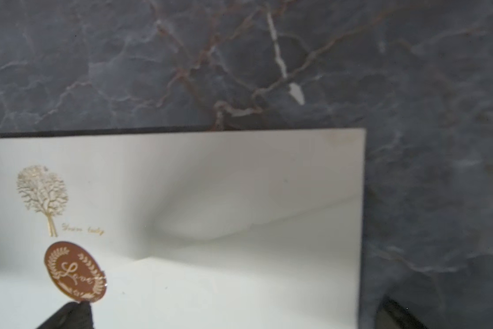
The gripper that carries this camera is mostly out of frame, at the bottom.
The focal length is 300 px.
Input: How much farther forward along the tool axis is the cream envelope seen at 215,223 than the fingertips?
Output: The cream envelope seen at 215,223: 0.018m.
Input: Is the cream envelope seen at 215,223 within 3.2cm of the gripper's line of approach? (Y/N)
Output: Y
